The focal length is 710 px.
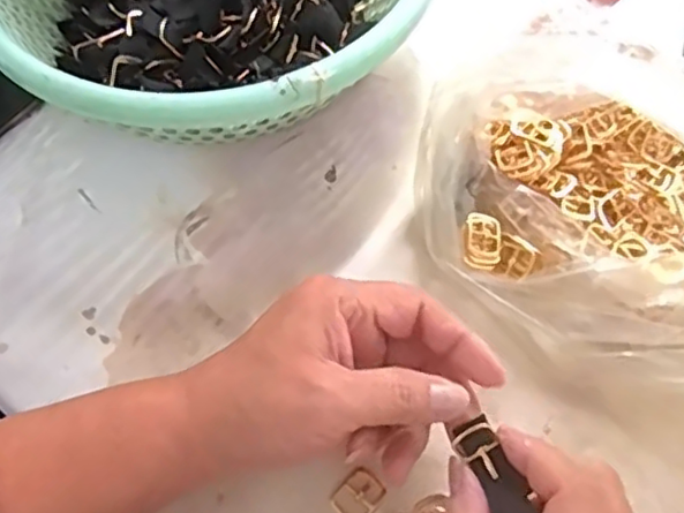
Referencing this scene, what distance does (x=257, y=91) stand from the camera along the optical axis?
12.59 inches

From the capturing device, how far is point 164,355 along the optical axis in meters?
0.359

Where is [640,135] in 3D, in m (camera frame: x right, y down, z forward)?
(0.165, -0.068, 0.408)

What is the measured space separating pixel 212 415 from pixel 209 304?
9.5 cm

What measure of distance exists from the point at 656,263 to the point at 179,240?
24.8 centimetres

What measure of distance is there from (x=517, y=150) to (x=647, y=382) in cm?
13.2

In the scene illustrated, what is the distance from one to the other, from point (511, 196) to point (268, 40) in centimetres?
15.6

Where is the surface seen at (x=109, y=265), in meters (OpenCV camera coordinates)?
(-0.128, 0.005, 0.384)

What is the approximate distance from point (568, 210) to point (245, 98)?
0.178 meters

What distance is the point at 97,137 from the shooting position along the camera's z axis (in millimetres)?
416

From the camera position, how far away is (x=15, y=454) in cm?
28.1

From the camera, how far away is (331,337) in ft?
0.942

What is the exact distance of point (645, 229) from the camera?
38.7 cm

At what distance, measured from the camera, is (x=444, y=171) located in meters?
0.367

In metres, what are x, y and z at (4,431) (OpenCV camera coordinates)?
(-0.139, 0.072, 0.288)

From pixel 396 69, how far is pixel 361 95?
0.027 meters

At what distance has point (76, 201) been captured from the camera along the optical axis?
398mm

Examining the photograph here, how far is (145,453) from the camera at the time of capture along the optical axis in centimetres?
29.1
